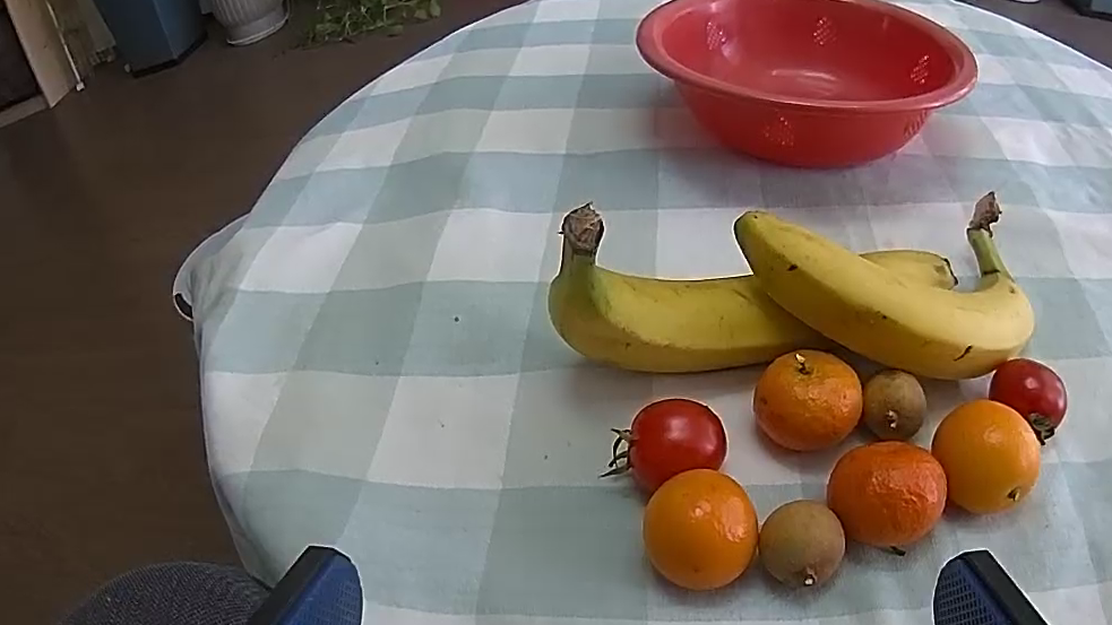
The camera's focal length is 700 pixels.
If a robot told to pick up whichever of the curved banana at <903, 324> or the orange at <701, 519> is on the right grabbed the wrong one, which did it grab? Answer: the orange
Suppose a gust pushed the curved banana at <903, 324> leftward in the camera's view. Would that bring it nearer to the orange at <701, 519> side to side? Answer: yes
